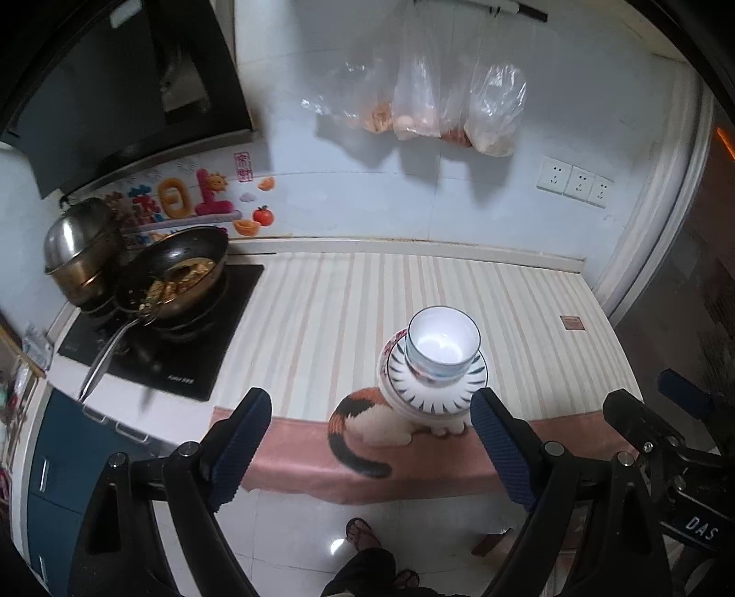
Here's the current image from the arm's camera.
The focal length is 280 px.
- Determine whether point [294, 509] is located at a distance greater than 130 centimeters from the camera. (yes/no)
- no
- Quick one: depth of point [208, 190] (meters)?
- I'd say 0.640 meters.
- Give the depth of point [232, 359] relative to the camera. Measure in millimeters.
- Maybe 535 millimeters.
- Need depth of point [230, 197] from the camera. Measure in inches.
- Its depth is about 26.1 inches.
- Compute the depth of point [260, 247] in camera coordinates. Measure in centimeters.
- The camera is 76.8 centimeters from point [260, 247].
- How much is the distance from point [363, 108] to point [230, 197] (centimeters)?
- approx 43.5 centimeters
